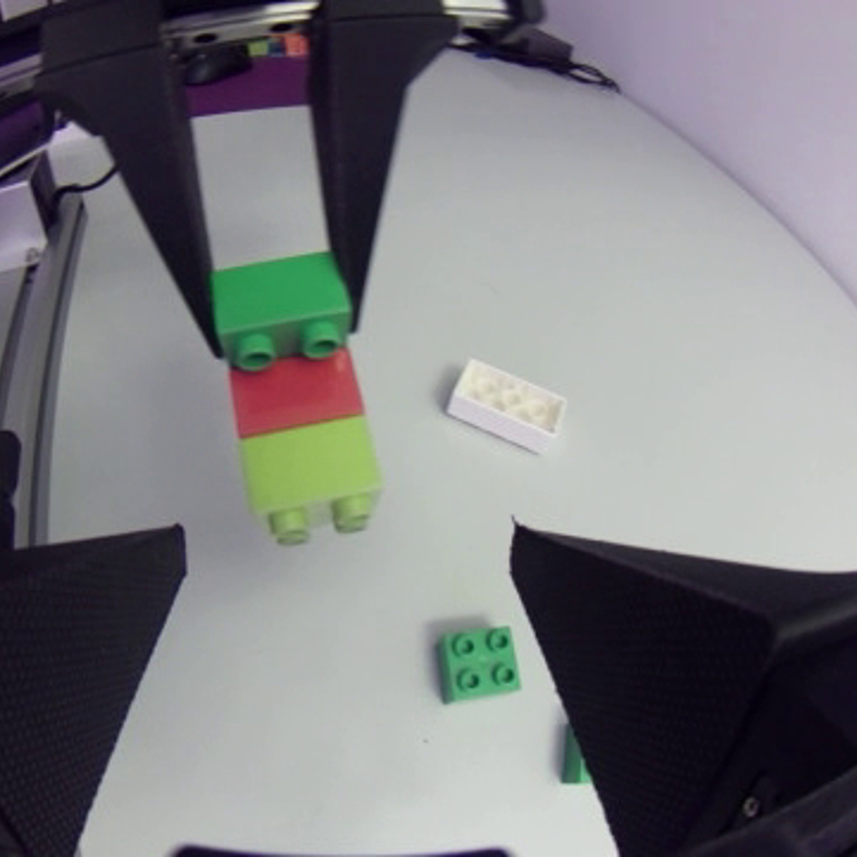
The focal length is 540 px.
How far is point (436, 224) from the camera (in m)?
0.45
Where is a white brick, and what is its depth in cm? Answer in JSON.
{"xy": [515, 398], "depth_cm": 30.6}
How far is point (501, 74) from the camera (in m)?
0.78
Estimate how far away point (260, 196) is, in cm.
46.5
